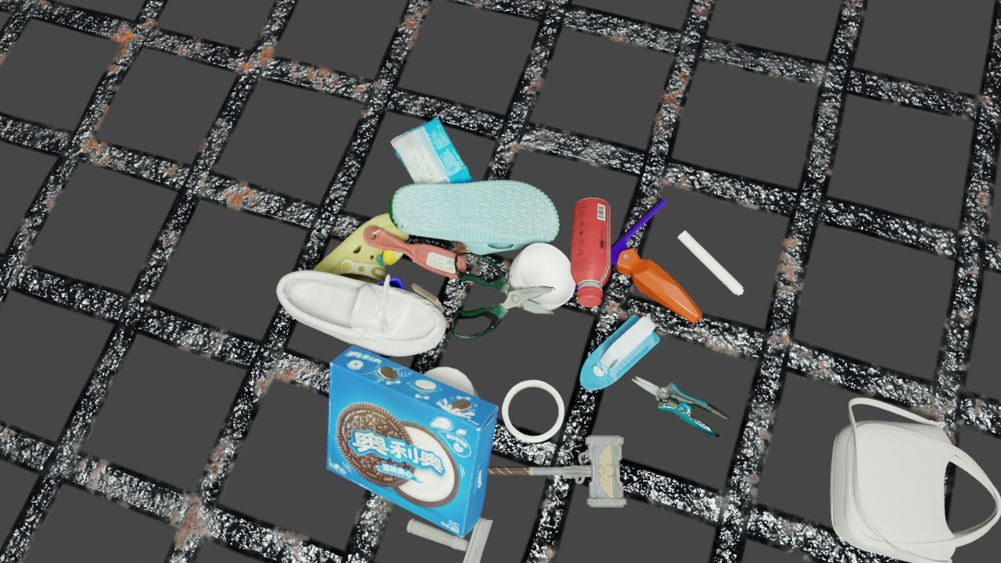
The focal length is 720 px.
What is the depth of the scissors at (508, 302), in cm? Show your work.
Edges: (454, 313), (551, 313)
True size across the line of sight ≈ 14.5 cm
Size in the image = 551 - 454 = 97 px
Distance = focal length × true size / size in the image = 720 × 14.5 / 97 = 107.6 cm
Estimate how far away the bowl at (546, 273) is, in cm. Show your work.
Edges: (516, 256), (574, 293)
True size across the line of sight ≈ 10.7 cm
Size in the image = √((574 - 516)² + (293 - 256)²) = 69 px
Distance = focal length × true size / size in the image = 720 × 10.7 / 69 = 111.7 cm
